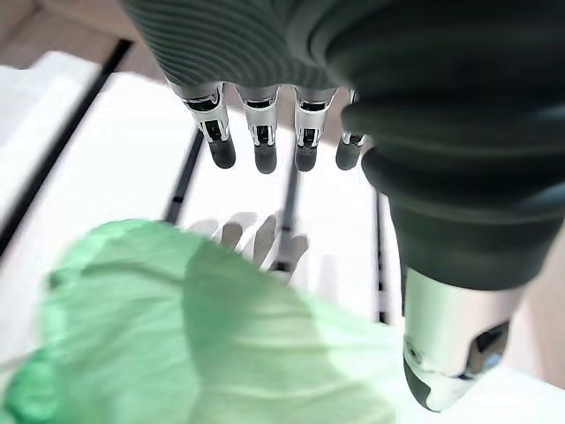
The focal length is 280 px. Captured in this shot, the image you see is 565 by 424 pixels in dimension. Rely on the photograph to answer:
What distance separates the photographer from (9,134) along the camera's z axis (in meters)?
0.174

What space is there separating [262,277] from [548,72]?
0.178 meters

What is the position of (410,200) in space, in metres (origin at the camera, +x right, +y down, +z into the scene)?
(0.030, -0.007, 0.068)

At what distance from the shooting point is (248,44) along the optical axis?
0.226ft

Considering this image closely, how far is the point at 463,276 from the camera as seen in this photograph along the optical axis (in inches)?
2.82

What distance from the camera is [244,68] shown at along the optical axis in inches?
3.03

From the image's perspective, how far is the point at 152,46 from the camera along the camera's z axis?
0.078 metres

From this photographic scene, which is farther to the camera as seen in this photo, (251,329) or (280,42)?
(251,329)

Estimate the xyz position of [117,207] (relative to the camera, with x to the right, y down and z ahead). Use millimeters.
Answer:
(-113, -14, 183)

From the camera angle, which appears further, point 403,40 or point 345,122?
point 345,122

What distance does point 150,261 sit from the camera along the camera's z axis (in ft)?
0.596

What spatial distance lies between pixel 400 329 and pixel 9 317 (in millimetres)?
250

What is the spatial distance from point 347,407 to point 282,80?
19.9cm

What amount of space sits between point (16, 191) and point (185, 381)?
0.494ft

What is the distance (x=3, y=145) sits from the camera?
0.171 metres

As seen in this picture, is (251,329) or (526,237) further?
(251,329)

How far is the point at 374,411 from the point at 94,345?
0.593ft

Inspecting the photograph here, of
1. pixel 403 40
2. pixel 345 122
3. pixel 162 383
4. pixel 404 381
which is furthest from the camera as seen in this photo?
pixel 404 381

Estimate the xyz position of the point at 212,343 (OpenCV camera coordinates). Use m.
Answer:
(-0.046, 0.069, 0.166)

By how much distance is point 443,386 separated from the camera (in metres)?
0.087

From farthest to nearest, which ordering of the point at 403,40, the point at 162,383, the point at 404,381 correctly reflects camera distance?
the point at 404,381 > the point at 162,383 > the point at 403,40

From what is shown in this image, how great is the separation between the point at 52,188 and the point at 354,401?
0.788 feet

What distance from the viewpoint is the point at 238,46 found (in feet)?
0.228
